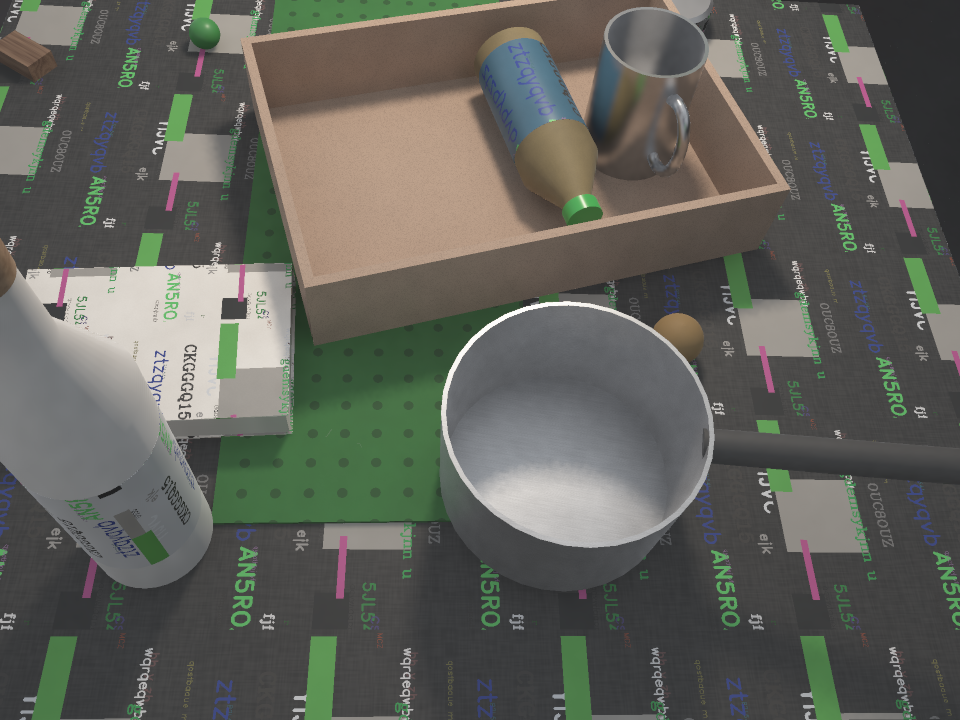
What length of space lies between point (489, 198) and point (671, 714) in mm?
426

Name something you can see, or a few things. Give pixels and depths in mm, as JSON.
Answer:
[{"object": "bottle", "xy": [539, 122], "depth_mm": 709}, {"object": "ball", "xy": [204, 33], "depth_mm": 802}]

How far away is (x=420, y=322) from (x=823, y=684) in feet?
1.24

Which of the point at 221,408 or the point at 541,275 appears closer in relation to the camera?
the point at 221,408

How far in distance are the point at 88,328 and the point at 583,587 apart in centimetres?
38.9

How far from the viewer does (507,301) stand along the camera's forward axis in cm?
69.4

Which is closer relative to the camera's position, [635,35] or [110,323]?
[110,323]

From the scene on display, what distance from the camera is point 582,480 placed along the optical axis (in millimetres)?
618

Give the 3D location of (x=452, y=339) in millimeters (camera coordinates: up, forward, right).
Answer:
(16, 675, -21)

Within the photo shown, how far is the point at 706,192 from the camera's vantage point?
77.0cm

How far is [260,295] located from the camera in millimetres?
648

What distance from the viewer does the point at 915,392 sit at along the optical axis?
0.69m

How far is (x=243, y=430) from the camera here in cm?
61.6

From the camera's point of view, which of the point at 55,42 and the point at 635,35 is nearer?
the point at 635,35

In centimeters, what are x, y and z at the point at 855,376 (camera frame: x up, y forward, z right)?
(-1.3, 68.9, 29.5)

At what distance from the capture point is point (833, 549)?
0.61 m

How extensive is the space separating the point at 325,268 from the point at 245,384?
5.20 inches

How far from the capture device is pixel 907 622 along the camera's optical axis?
59.0 cm
